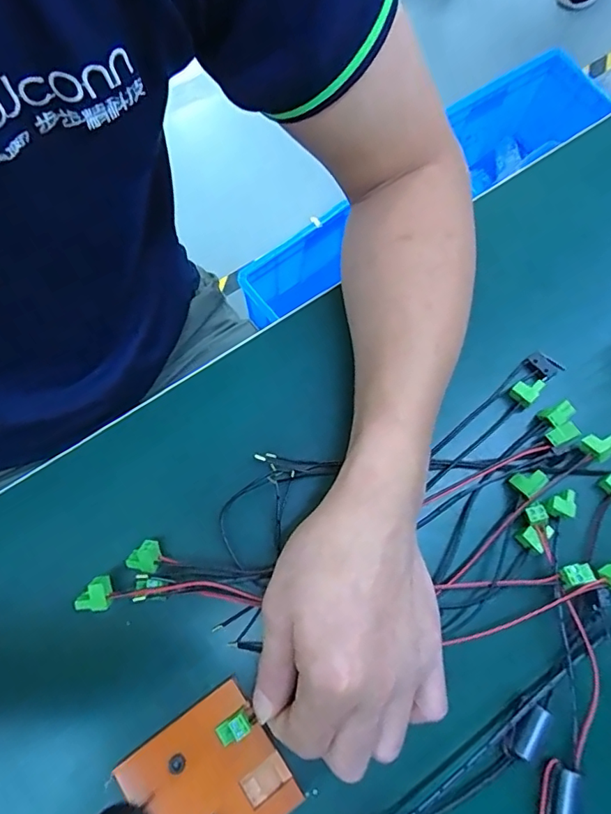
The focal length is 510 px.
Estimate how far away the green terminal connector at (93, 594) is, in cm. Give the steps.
Edge pixels: (74, 601), (111, 601)
Physical size ≈ 2.1 cm
Size in the image = 111 − 74 = 37 px
Depth = focal length × physical size ÷ size in the image = 510 × 2.1 ÷ 37 = 28.9 cm
